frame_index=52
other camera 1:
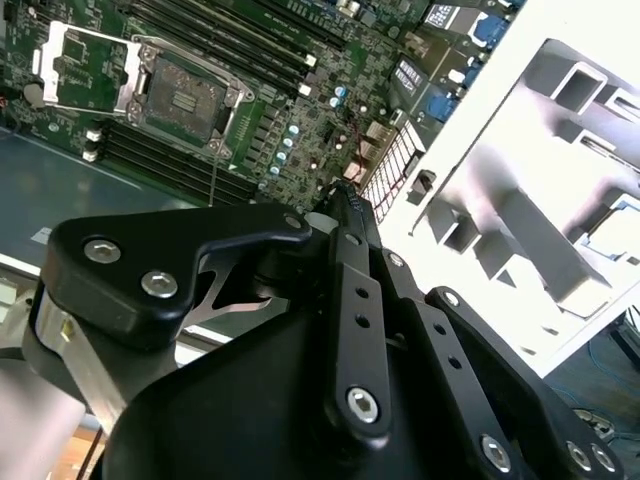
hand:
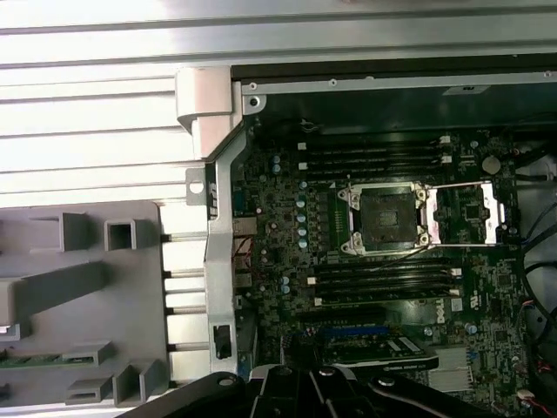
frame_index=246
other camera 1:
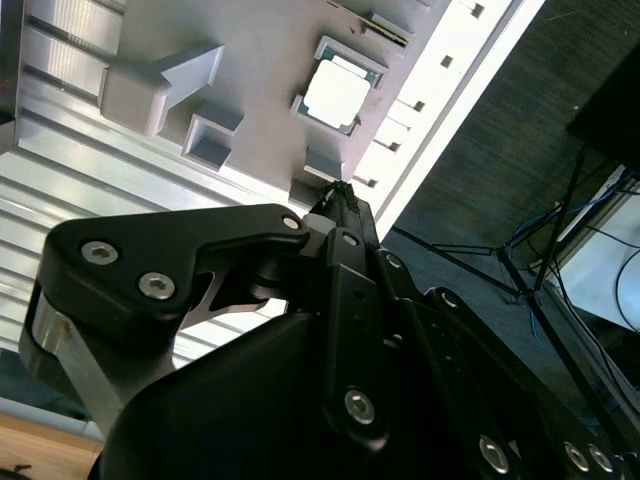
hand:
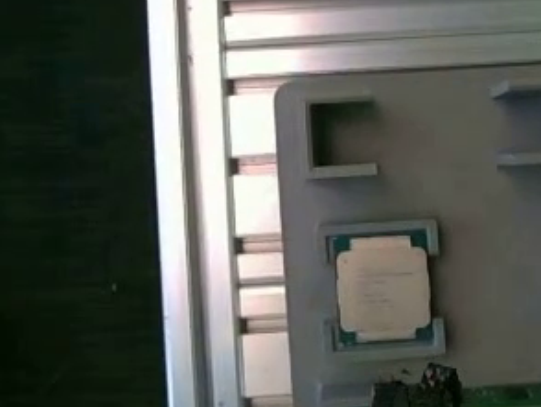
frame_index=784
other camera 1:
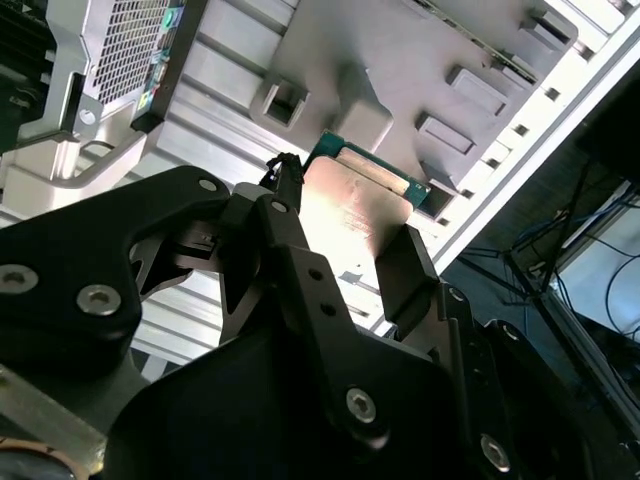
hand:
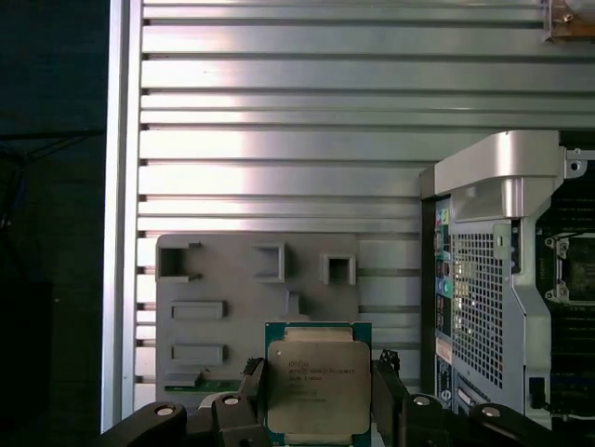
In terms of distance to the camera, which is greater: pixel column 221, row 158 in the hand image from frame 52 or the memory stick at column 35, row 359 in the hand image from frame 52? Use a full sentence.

Comparing the memory stick at column 35, row 359 in the hand image from frame 52 and pixel column 221, row 158 in the hand image from frame 52, the more distant object is the memory stick at column 35, row 359 in the hand image from frame 52.

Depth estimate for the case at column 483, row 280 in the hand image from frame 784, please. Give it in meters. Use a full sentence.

The case at column 483, row 280 in the hand image from frame 784 has a depth from the camera of 0.285 metres.

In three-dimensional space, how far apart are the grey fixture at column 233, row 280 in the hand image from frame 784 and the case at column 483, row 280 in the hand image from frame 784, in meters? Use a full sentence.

distance from the grey fixture at column 233, row 280 in the hand image from frame 784 to the case at column 483, row 280 in the hand image from frame 784 is roughly 0.241 metres

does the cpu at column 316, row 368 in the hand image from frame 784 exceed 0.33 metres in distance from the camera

no

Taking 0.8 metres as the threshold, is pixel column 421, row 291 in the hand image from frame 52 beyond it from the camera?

no

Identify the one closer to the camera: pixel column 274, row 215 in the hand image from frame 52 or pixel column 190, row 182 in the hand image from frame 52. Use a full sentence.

Out of pixel column 274, row 215 in the hand image from frame 52 and pixel column 190, row 182 in the hand image from frame 52, closest to the camera is pixel column 190, row 182 in the hand image from frame 52.

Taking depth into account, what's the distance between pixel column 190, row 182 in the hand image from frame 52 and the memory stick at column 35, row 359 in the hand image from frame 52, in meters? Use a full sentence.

Pixel column 190, row 182 in the hand image from frame 52 and the memory stick at column 35, row 359 in the hand image from frame 52 sit about 0.288 metres from each other.

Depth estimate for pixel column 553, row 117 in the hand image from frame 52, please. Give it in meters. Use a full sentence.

Pixel column 553, row 117 in the hand image from frame 52 sits 0.338 metres from the camera.

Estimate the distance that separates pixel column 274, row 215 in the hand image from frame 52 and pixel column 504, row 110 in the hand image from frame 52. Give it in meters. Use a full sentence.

Between pixel column 274, row 215 in the hand image from frame 52 and pixel column 504, row 110 in the hand image from frame 52, the distance is 0.228 metres.

